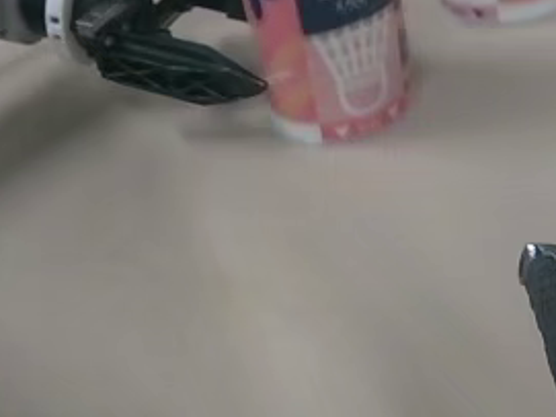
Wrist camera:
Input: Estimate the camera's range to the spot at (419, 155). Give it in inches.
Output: 13 inches.
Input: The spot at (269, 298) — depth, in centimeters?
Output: 28 centimeters.
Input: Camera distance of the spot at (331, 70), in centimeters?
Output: 32 centimeters.
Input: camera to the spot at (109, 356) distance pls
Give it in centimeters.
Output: 27 centimeters.
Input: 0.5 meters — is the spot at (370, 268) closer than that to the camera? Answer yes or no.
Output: Yes.
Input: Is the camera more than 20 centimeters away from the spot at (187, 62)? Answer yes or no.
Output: Yes.
